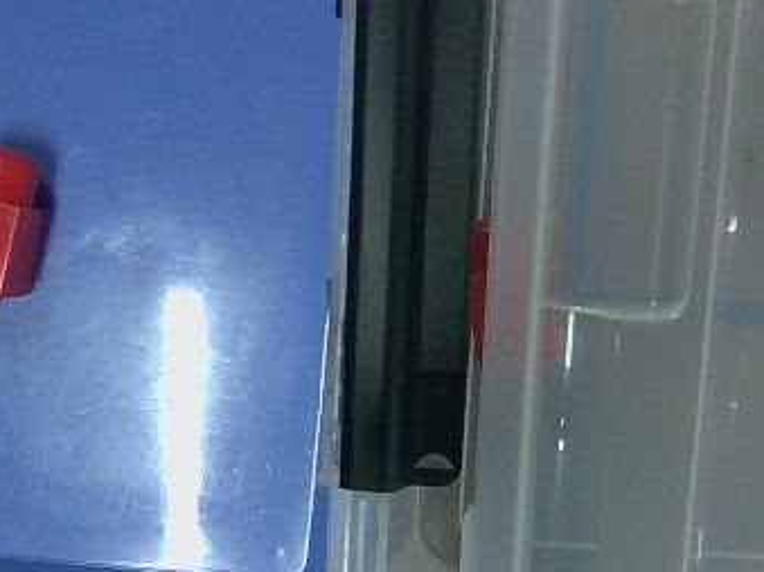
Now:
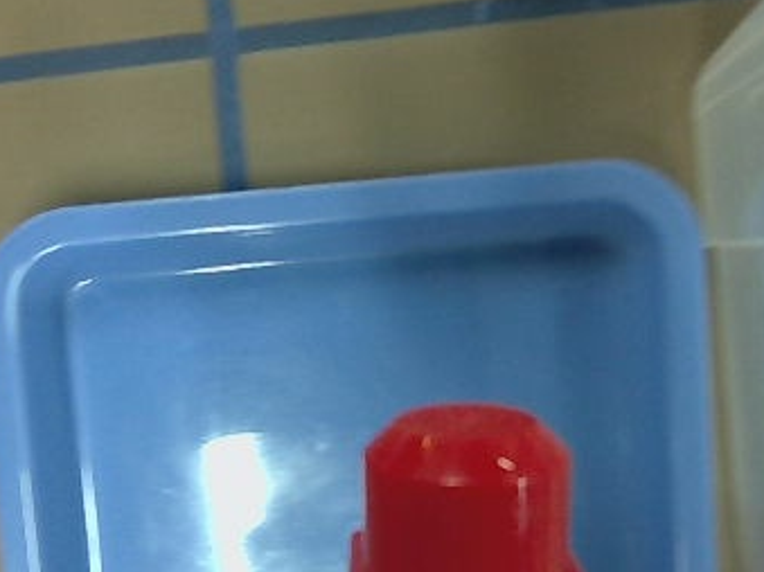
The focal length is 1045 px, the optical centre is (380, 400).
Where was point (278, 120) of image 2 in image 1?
out of view
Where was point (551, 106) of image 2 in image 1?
out of view
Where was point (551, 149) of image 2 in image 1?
out of view
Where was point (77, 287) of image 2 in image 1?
out of view
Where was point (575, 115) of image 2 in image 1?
out of view
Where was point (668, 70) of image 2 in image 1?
out of view
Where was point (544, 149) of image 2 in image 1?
out of view
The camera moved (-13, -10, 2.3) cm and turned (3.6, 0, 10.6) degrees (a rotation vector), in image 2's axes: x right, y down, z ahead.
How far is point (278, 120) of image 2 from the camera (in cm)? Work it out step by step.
In image 1: out of view, so can't triangulate
Depth by eye ≈ 40.1 cm
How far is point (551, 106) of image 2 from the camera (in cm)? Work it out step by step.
In image 1: out of view, so can't triangulate
Depth by eye ≈ 40.1 cm
